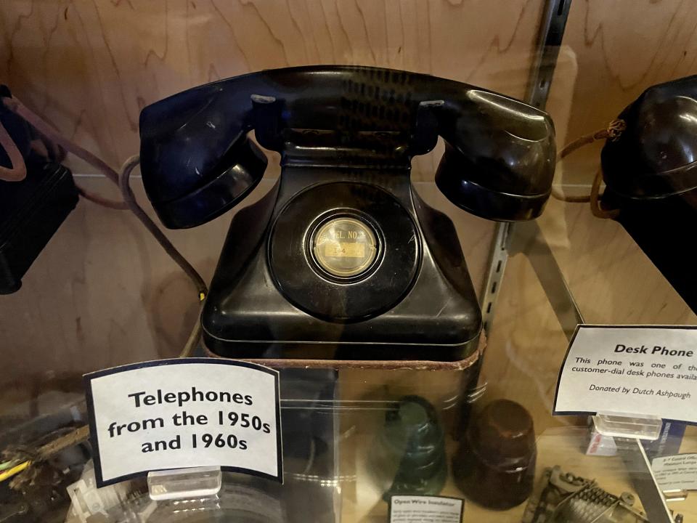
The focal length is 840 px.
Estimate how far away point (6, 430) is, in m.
0.581
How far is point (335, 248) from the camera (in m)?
0.496
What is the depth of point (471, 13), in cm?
57.7
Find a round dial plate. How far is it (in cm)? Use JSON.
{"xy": [345, 247], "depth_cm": 49.7}
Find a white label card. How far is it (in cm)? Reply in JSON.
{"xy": [184, 418], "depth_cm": 47.5}
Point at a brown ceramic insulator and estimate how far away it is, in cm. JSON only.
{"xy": [498, 456], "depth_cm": 57.3}
